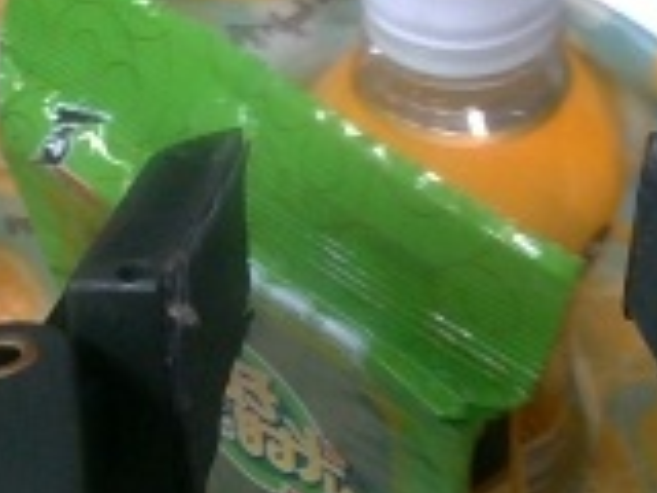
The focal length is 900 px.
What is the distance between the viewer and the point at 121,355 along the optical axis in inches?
2.92

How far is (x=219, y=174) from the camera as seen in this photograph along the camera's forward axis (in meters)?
0.092

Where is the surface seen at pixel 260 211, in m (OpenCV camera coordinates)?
(-0.010, -0.005, 0.129)

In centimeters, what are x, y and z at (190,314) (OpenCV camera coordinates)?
(-1.2, 0.6, 7.7)

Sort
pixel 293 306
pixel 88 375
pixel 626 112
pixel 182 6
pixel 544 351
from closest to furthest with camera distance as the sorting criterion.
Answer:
pixel 88 375, pixel 544 351, pixel 293 306, pixel 626 112, pixel 182 6

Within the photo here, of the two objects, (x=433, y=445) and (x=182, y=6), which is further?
(x=182, y=6)

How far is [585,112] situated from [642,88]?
0.040ft

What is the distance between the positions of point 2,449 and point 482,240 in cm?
6.8

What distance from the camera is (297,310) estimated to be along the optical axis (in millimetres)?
135

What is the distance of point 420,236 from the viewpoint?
0.118 metres

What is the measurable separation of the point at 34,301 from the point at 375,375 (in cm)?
18.3

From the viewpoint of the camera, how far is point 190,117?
0.460 feet

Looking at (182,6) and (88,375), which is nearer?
(88,375)

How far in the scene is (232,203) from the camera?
0.091 metres

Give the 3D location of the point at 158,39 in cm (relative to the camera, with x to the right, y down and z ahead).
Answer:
(-2.7, -3.3, 14.0)

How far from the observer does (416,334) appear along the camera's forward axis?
12.4 cm

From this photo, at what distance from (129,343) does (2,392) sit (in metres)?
0.011

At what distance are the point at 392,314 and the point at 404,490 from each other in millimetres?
39

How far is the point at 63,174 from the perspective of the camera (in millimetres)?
158

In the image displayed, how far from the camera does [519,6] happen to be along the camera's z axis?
126 millimetres

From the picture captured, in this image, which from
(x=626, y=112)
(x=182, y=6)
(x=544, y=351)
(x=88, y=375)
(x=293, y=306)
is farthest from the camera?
(x=182, y=6)

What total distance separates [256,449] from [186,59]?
0.086 meters
